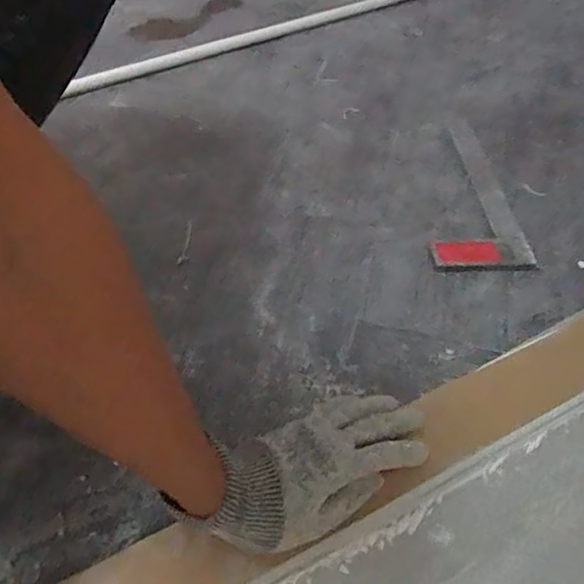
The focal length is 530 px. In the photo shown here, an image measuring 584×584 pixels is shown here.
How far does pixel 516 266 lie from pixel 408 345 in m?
0.18

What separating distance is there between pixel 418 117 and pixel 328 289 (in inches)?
14.90

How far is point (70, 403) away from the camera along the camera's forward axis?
25.8cm

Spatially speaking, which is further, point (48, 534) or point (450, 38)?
point (450, 38)

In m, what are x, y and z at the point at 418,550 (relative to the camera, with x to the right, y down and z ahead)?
(0.102, 0.209, 0.438)

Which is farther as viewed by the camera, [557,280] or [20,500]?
[557,280]

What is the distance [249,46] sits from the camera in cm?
95.1

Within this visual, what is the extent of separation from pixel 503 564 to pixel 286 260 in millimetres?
367

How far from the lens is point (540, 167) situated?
76.5 cm

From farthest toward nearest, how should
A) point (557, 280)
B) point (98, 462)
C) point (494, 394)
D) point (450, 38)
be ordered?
point (450, 38), point (494, 394), point (557, 280), point (98, 462)

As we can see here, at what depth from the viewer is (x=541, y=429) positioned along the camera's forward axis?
0.49 metres

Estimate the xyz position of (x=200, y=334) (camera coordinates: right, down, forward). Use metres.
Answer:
(-0.095, 0.044, 0.552)

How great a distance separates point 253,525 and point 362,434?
4.45 inches

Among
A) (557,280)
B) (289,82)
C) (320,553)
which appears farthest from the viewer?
(289,82)

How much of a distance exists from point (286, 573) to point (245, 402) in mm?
157

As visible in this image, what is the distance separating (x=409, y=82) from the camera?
891 mm

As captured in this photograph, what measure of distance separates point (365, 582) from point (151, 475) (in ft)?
0.67

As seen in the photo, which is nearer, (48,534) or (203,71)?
(48,534)

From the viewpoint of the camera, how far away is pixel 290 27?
99.4cm

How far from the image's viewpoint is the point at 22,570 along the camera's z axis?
1.338 ft

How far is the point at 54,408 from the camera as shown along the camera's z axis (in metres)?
0.26

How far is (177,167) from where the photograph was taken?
2.373 ft

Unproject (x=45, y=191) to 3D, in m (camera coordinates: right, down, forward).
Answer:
(-0.094, -0.038, 0.200)
